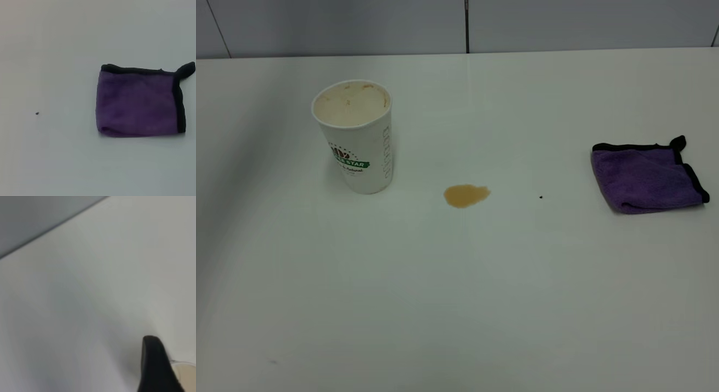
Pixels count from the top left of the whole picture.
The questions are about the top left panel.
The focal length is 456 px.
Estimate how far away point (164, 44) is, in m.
0.665
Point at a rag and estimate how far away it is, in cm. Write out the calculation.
Location: (140, 102)
Edge pixels: (96, 101), (183, 99)
Apparent span = sqrt((183 - 96)^2 + (101 - 99)^2) = 87 px
Real span ≈ 11.2 cm
Distance = focal length * real span / apparent span = 456 * 11.2 / 87 = 58.7 cm
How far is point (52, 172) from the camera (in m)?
0.543
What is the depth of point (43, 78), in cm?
62.3
